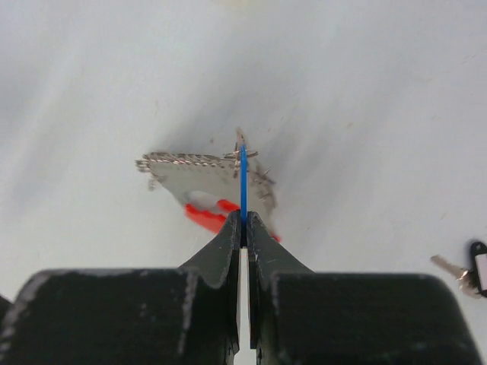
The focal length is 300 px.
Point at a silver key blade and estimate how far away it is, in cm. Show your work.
Position in the image: (459, 271)
Edge pixels: (430, 258), (465, 276)
Span in the image = √((465 − 430)² + (276 − 258)²) = 39 px
Physical span ≈ 3.3 cm
Depth = focal length × physical span ÷ span in the image = 300 × 3.3 ÷ 39 = 25.4 cm
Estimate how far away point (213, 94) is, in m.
0.295
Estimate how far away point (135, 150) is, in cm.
30.0
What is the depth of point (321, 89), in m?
0.286
